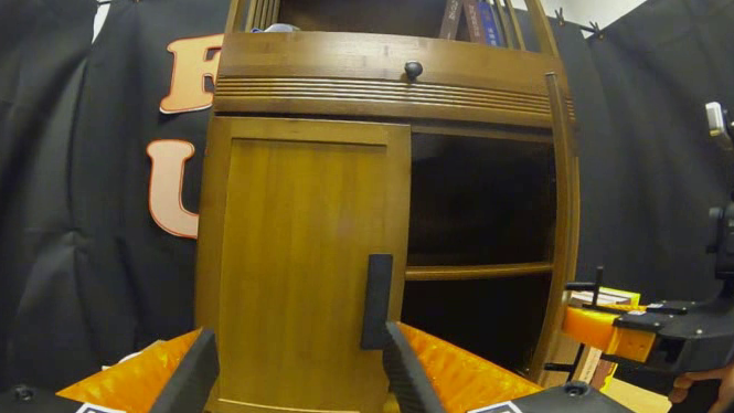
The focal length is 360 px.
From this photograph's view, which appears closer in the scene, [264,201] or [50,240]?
[264,201]

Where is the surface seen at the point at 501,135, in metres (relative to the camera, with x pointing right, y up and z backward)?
(0.208, 0.116, -0.501)

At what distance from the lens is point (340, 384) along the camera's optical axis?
46.8 centimetres

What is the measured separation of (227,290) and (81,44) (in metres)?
1.097

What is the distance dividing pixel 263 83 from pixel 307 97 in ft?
0.233

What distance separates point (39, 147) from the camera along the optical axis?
63.9cm

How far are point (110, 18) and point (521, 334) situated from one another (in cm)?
165.4

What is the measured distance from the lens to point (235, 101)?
454mm

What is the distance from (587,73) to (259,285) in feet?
4.683

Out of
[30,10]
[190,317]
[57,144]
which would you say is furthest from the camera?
[190,317]

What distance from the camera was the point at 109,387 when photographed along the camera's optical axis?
0.262 ft

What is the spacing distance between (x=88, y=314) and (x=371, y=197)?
980 mm

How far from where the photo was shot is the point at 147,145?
0.907m

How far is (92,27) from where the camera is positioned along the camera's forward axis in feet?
2.658

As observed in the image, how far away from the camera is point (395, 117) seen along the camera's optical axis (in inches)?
18.85

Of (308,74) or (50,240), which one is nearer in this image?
(308,74)

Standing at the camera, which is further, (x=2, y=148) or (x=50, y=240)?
(x=50, y=240)

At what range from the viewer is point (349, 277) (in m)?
0.470

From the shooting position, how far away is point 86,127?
820mm

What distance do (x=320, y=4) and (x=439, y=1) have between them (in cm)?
34.8

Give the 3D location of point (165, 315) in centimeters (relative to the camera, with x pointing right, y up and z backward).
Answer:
(-62.2, -41.8, -95.1)

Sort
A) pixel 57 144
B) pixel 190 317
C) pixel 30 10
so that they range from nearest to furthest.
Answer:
pixel 30 10 < pixel 57 144 < pixel 190 317

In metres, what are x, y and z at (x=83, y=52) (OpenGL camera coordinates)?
(-0.929, 0.576, -0.787)
